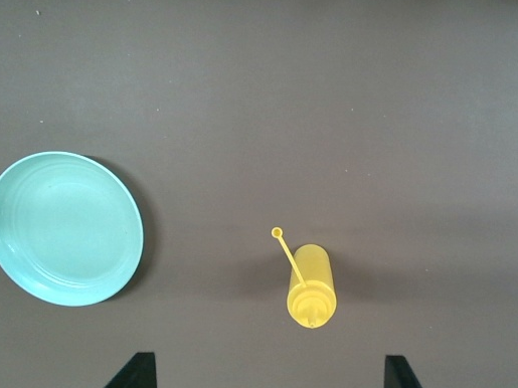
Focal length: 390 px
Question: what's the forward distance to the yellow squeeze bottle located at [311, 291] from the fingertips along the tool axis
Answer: About 19.4cm

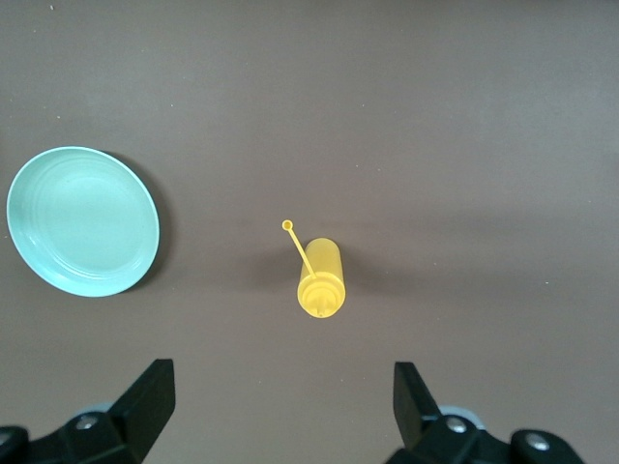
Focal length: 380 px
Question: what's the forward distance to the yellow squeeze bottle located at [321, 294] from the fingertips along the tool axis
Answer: About 19.0cm

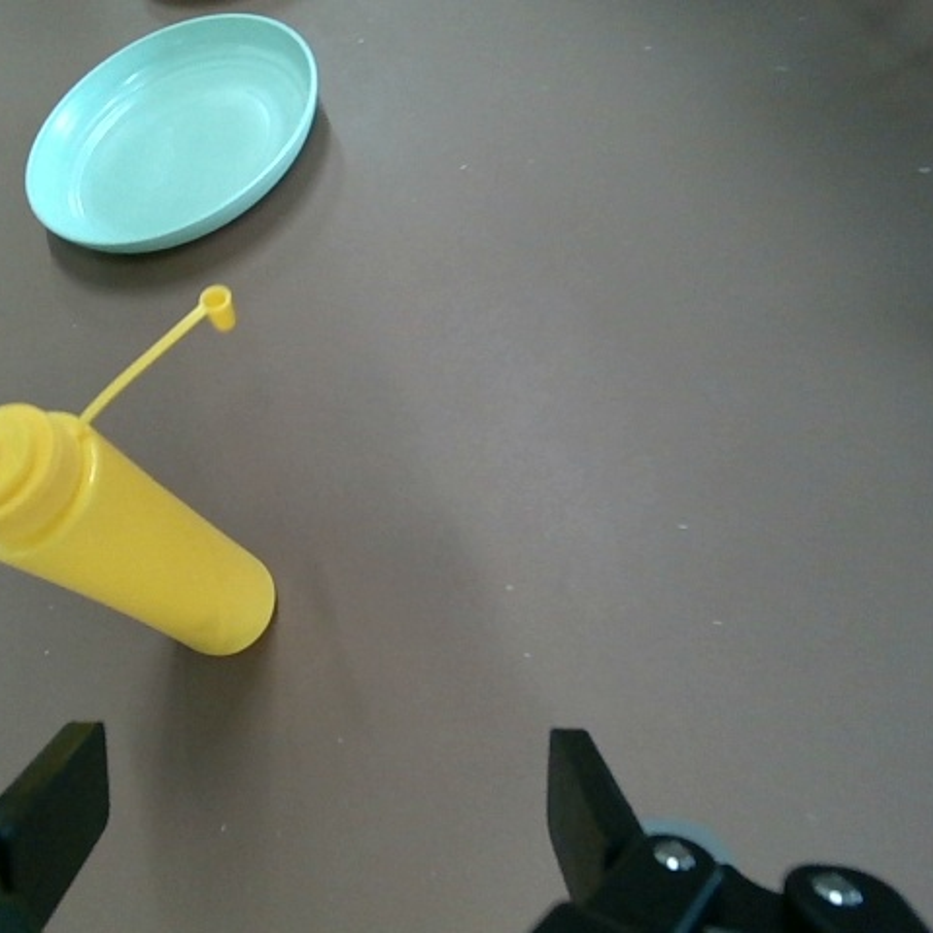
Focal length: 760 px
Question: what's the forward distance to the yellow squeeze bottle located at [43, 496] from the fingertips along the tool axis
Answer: About 4.5cm

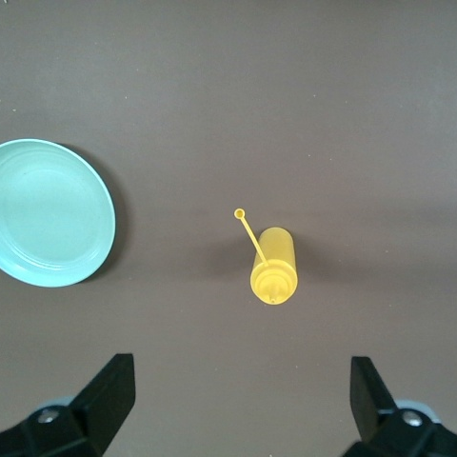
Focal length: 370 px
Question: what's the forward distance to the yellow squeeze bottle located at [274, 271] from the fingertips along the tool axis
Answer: About 19.4cm

